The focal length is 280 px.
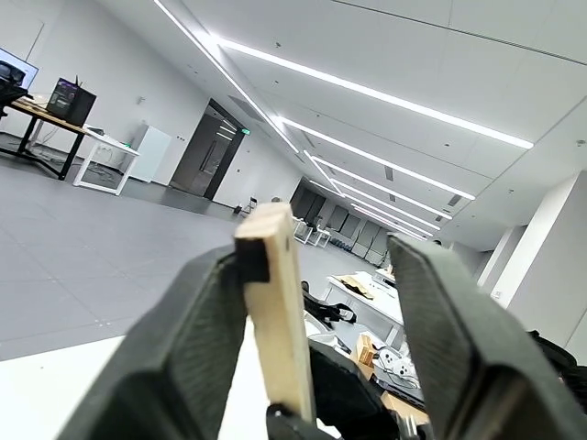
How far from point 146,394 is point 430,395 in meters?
0.062

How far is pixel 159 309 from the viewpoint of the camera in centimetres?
6.3

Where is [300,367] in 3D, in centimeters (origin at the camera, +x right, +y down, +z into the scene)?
(-0.3, 4.8, 10.0)

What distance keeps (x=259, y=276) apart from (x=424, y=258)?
0.045 meters

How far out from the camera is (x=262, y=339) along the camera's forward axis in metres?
0.093

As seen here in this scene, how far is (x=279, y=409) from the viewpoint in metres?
0.106

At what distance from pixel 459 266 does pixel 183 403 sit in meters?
0.069

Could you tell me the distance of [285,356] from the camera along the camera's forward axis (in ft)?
0.313

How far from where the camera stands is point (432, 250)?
0.074 m

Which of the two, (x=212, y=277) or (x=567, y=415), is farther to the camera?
(x=212, y=277)

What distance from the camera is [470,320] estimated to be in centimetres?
5.4

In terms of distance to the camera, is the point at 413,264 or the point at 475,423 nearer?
the point at 475,423

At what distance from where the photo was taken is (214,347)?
0.069 metres

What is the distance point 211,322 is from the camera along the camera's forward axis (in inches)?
2.66

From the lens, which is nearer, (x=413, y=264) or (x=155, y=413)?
(x=155, y=413)

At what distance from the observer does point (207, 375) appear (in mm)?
66

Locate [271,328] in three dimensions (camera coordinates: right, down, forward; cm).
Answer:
(-1.2, 3.1, 9.1)

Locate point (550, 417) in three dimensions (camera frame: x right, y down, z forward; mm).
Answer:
(35, 26, 39)

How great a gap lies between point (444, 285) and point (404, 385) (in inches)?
36.68

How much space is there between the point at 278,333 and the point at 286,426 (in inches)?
1.70
